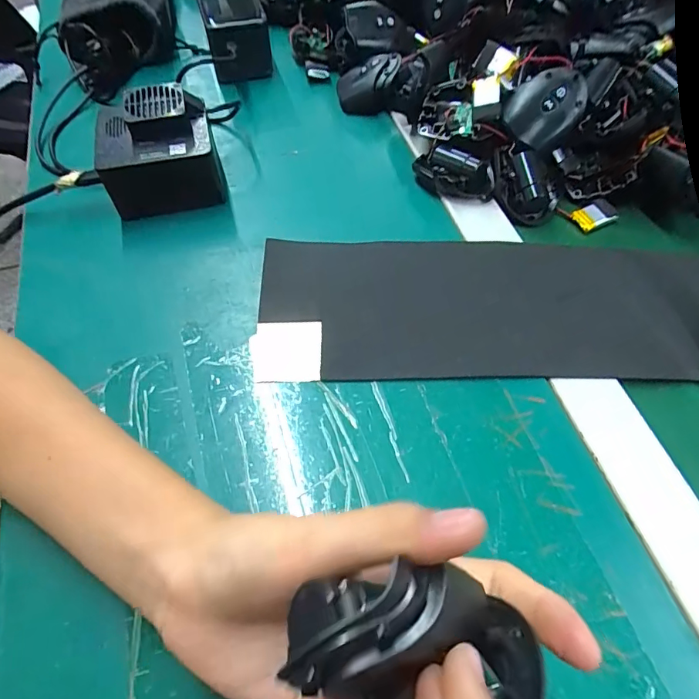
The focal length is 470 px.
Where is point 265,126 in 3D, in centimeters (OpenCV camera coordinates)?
(-7.4, -19.8, 41.3)

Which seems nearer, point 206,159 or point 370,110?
point 206,159

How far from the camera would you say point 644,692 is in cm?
19.9

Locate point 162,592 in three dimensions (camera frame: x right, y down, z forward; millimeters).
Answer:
(-66, 86, 165)

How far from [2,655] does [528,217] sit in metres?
0.401

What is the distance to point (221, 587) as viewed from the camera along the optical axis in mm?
153

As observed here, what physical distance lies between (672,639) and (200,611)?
205 mm

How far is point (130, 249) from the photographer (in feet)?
1.117

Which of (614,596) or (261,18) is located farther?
(261,18)

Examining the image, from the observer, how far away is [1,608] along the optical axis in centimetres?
21.5

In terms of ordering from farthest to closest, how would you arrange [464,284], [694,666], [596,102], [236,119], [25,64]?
[25,64] → [236,119] → [596,102] → [464,284] → [694,666]

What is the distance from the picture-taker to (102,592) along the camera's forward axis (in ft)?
0.717

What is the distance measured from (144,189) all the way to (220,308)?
10.9cm

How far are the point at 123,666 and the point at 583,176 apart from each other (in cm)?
43.1

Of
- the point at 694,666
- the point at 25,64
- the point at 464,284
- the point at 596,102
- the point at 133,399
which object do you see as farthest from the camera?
the point at 25,64

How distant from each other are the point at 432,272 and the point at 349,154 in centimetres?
15.1

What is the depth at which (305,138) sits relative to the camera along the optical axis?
40.1 cm

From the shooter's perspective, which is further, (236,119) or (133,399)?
(236,119)

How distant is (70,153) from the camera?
409 millimetres

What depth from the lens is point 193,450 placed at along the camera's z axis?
0.841 feet

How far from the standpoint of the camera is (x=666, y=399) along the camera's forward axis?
10.89 inches

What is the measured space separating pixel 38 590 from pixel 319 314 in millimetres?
199

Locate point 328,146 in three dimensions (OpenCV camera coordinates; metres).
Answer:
(-0.018, -0.171, 0.394)
